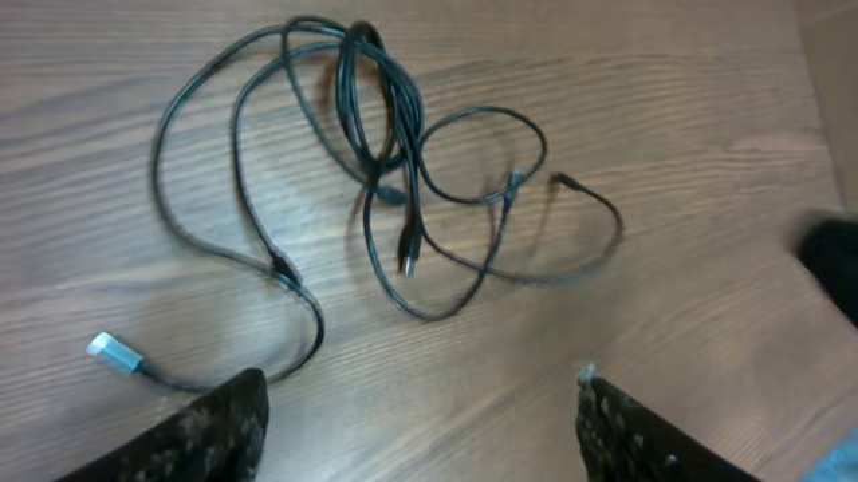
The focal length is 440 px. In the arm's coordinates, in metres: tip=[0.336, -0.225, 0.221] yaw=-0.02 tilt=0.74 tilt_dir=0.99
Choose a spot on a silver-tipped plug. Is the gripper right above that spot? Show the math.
Silver-tipped plug: at (109, 350)
Where the gripper would land: (281, 335)
Offset right in the picture ≈ -0.097 m
Offset up in the picture ≈ -0.008 m
Picture right, in the arm's axes = (cos(yaw), sin(yaw)) = (cos(-0.02), sin(-0.02)) = (1.000, -0.020)
Picture up, in the arm's axes = (-sin(yaw), cos(yaw)) = (0.020, 1.000)
Move = offset right × picture right + offset up × picture up = -0.097 × (1.000, -0.020) + (-0.008) × (0.020, 1.000) = (-0.097, -0.006) m
Goal = tip + move = (0.336, -0.225) + (-0.097, -0.006) = (0.239, -0.231) m
Distance to move = √((-0.097)² + (-0.006)²) = 0.097 m
Lined up (within 0.02 m)? 0.097 ≥ 0.02, so no
